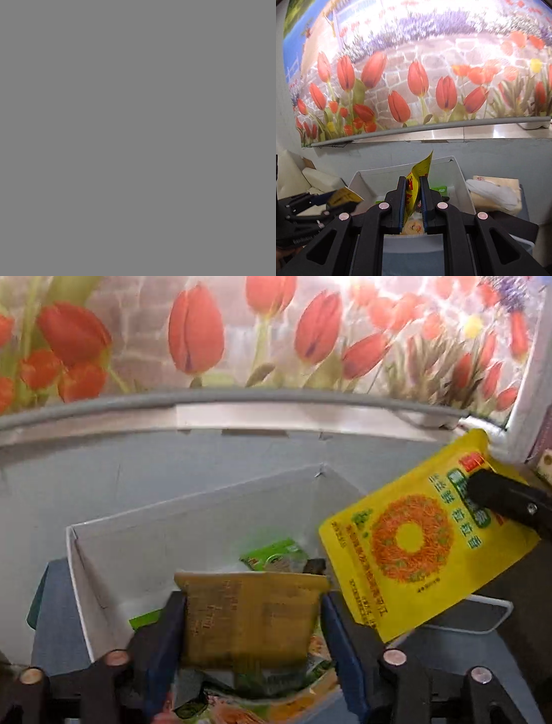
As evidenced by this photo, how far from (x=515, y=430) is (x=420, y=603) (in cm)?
72.6

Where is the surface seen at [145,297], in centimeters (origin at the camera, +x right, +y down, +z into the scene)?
(-12.4, -20.4, 23.7)

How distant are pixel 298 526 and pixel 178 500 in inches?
7.06

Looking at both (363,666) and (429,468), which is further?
(429,468)

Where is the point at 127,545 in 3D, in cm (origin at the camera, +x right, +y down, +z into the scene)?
(-13.5, 4.0, 25.4)

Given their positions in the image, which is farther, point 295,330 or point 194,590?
point 295,330

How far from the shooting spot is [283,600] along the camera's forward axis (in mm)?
110

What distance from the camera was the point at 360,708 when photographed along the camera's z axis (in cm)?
6.6

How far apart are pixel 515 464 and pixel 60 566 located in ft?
3.11

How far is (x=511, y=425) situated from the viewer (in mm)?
584

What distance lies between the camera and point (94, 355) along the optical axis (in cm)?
25.1

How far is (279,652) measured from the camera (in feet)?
0.32

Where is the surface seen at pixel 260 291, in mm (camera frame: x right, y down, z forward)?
(-13, -225, 275)

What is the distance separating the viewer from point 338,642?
0.305ft

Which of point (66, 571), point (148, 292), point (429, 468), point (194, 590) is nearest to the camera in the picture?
point (194, 590)

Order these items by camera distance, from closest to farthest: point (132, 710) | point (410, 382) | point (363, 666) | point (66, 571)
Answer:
point (132, 710), point (363, 666), point (66, 571), point (410, 382)

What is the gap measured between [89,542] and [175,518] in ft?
0.27

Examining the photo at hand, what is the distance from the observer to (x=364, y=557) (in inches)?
6.66

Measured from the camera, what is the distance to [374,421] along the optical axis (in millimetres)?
511

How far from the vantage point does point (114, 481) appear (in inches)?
14.48

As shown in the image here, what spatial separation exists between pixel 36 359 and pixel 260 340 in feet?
0.82

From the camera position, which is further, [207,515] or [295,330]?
[295,330]

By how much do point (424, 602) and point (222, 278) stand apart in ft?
1.07
